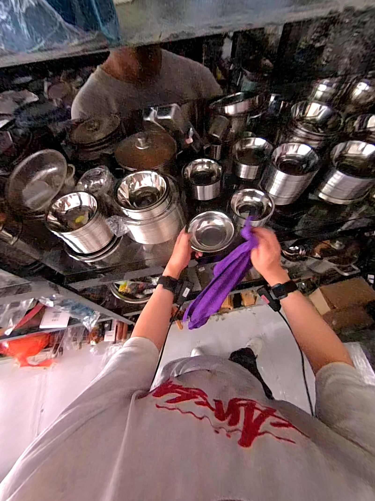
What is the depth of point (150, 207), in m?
0.464
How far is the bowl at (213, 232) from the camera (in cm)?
50.9
